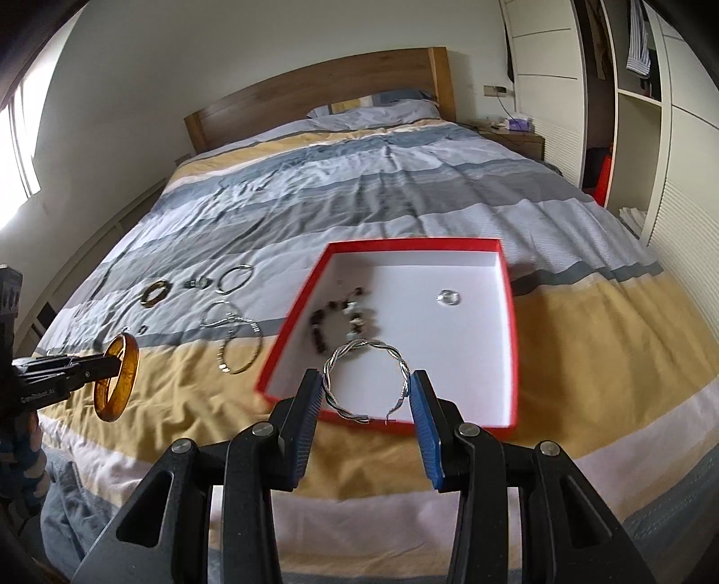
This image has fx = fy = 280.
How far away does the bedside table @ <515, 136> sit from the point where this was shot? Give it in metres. 1.245 m
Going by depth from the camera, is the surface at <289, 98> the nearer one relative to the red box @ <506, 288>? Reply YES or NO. NO
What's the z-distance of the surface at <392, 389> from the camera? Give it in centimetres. 22.5 cm
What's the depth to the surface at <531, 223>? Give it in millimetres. 338 mm
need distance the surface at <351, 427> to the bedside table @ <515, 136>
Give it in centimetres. 176.4 cm
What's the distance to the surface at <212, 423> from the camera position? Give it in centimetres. 22.0 cm
